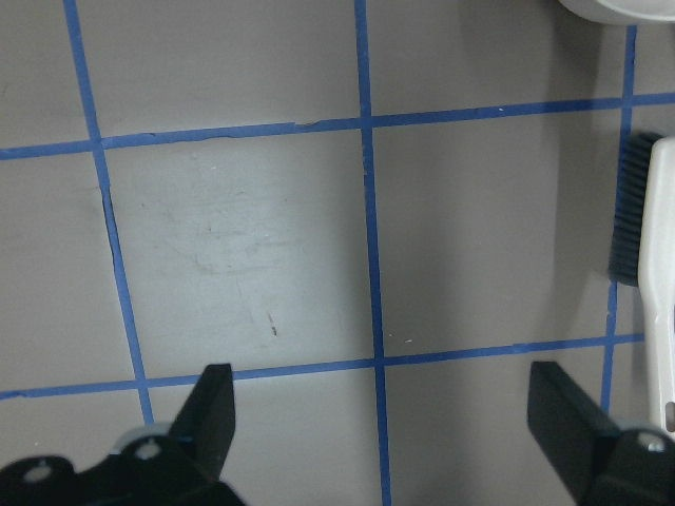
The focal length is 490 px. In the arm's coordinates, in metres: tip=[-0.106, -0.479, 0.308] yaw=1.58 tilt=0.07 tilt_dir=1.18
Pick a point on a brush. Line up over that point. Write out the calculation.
Brush: at (654, 264)
Going straight down, the gripper lands at: (344, 216)
Offset right in the picture ~ 0.269 m
Offset up in the picture ~ -0.039 m
Picture right, in the arm's axes = (cos(yaw), sin(yaw)) = (cos(1.58), sin(1.58)) = (-0.009, 1.000)
Picture up, in the arm's axes = (-sin(yaw), cos(yaw)) = (-1.000, -0.009)
Move = offset right * picture right + offset up * picture up = 0.269 * (-0.009, 1.000) + (-0.039) * (-1.000, -0.009) = (0.037, 0.269) m
Target = tip + move = (-0.106, -0.479) + (0.037, 0.269) = (-0.069, -0.210) m
Distance to move = sqrt(0.037**2 + 0.269**2) = 0.272 m
Already lined up (within 0.02 m)? 0.272 >= 0.02, so no
